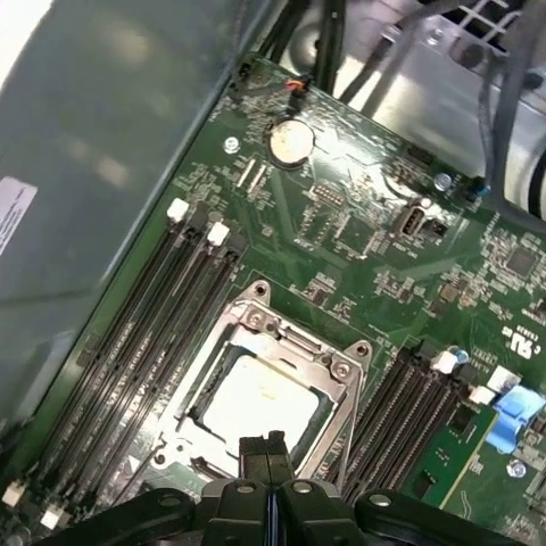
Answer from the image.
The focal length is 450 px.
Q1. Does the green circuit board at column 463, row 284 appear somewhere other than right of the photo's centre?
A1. no

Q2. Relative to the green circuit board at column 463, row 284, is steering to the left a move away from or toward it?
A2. away from

